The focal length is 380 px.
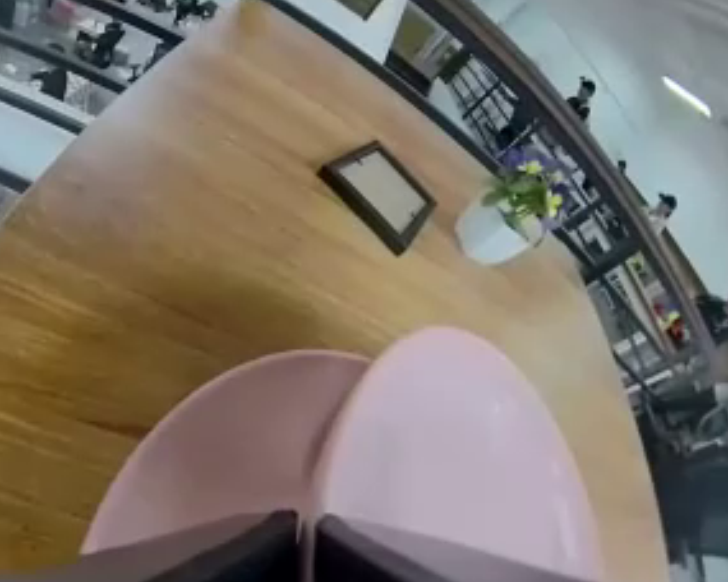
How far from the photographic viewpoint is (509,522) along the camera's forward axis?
16.5 centimetres

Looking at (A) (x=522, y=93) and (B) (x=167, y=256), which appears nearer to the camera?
(B) (x=167, y=256)

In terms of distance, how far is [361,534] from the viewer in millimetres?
90

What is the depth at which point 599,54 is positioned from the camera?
16.438 feet

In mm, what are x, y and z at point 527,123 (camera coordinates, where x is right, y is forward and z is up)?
(1895, 4235, 1927)

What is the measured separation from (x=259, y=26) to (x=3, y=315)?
21.64 inches

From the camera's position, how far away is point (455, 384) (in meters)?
0.188

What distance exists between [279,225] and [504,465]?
218 mm

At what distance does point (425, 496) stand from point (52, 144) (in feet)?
4.114

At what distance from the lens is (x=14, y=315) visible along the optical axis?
5.13 inches

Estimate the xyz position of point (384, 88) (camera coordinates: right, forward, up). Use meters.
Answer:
(0.045, 0.696, 0.382)

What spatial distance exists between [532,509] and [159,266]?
0.241 meters

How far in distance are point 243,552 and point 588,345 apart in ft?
2.521

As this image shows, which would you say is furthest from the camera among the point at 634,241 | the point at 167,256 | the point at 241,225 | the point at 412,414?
the point at 634,241

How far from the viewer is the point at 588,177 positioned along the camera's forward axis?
99.7cm

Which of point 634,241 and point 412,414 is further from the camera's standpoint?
point 634,241

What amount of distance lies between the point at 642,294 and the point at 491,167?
2157mm

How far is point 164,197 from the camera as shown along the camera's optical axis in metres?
0.225

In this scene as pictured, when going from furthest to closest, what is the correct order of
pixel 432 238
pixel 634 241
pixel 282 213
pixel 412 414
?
1. pixel 634 241
2. pixel 432 238
3. pixel 282 213
4. pixel 412 414

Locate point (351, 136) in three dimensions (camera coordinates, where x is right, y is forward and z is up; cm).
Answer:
(-1.3, 46.1, 18.9)

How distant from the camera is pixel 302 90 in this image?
1.491ft

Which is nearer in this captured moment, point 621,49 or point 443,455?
point 443,455

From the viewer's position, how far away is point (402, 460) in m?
0.150
